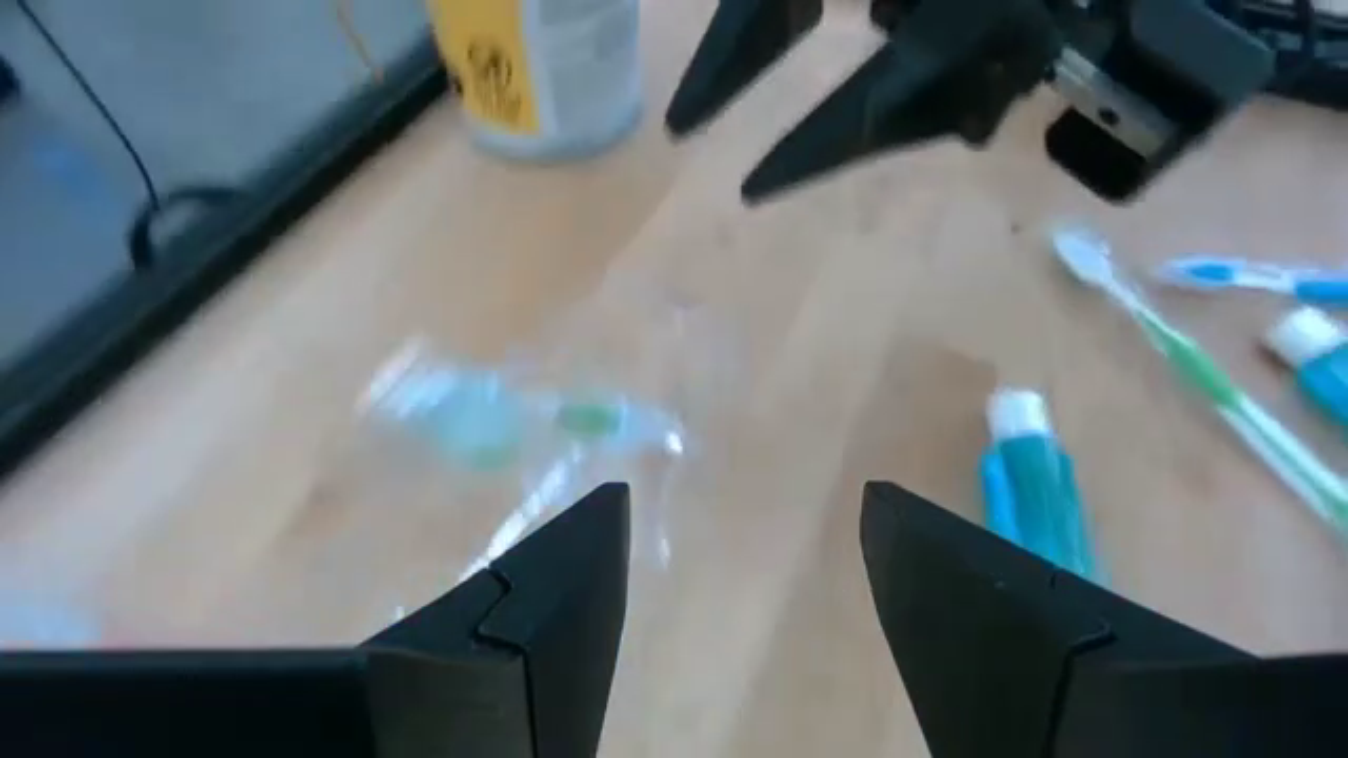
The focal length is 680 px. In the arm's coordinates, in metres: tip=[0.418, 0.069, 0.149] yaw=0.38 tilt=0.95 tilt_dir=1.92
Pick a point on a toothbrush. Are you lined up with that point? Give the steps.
Toothbrush: pixel (1309, 476)
Where the gripper would land, going straight down: (692, 689)
Gap right in the picture ≈ 0.251 m
Gap up in the picture ≈ 0.078 m
Picture right, in the arm's axes = (cos(yaw), sin(yaw)) = (cos(0.38), sin(0.38)) = (0.929, 0.371)
Picture up, in the arm's axes = (-sin(yaw), cos(yaw)) = (-0.371, 0.929)
Move = gap right * picture right + gap up * picture up = 0.251 * (0.929, 0.371) + 0.078 * (-0.371, 0.929) = (0.204, 0.166) m
New position = tip + move = (0.418, 0.069) + (0.204, 0.166) = (0.622, 0.235) m
Length of the move = sqrt(0.204^2 + 0.166^2) = 0.263 m
Lined up (within 0.02 m)? 0.263 >= 0.02, so no
